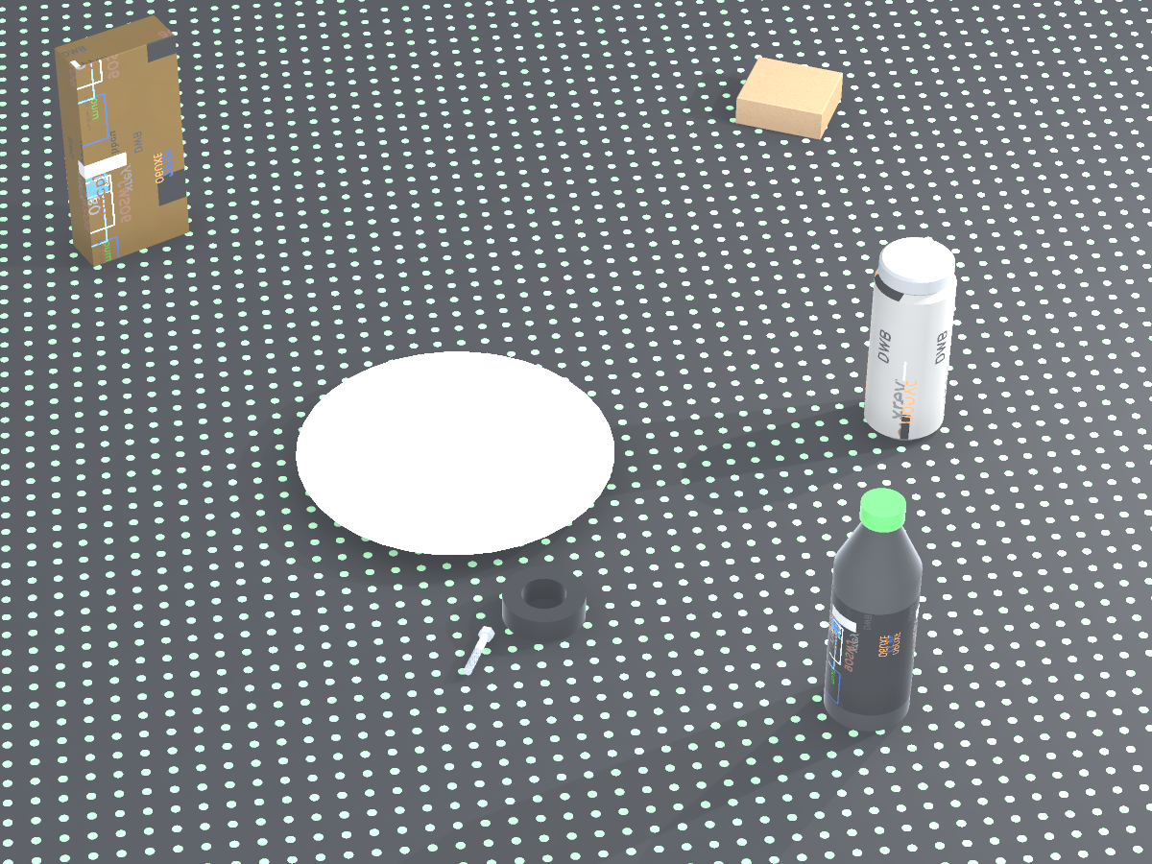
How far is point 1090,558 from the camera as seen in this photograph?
2598 mm

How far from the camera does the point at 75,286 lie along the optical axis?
2.837 metres

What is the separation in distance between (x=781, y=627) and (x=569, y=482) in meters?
0.209

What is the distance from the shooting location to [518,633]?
2524 millimetres

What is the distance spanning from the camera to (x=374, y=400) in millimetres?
2711

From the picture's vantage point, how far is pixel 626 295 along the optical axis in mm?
2836

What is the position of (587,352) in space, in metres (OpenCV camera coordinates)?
(0.009, -0.061, 2.778)

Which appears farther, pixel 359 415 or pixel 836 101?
pixel 836 101

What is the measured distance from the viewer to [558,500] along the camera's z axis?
262.3cm

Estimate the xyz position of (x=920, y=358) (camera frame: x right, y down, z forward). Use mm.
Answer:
(254, -54, 2643)

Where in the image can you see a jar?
(910, 338)

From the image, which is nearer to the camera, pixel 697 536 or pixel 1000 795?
pixel 1000 795

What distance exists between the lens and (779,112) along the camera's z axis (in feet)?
9.846

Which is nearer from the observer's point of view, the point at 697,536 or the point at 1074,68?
the point at 697,536

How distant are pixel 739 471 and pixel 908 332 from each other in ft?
0.541

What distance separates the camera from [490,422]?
2.704 metres

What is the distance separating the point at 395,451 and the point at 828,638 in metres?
0.405

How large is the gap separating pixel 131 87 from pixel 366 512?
41.3cm
